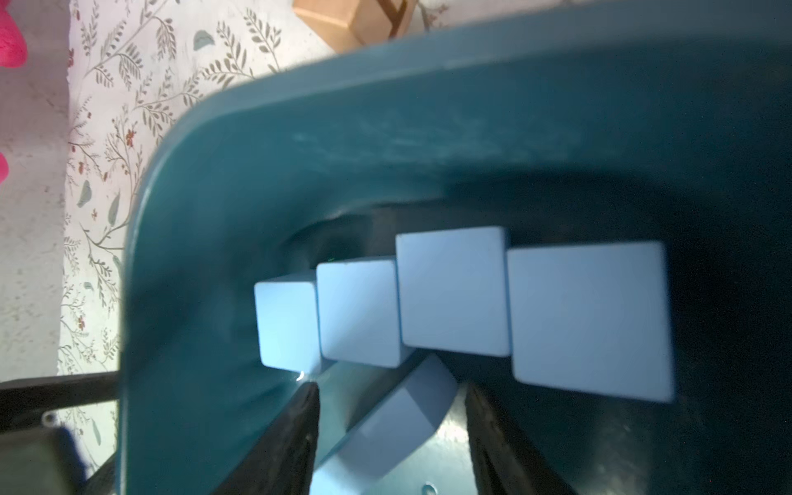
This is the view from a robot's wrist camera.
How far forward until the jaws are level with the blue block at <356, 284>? 0.4in.
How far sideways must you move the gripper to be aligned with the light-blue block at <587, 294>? Right by 1.7in.
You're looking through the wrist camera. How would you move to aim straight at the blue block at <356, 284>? Left by 0.5in, up by 1.5in.
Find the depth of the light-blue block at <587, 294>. 2.4in.
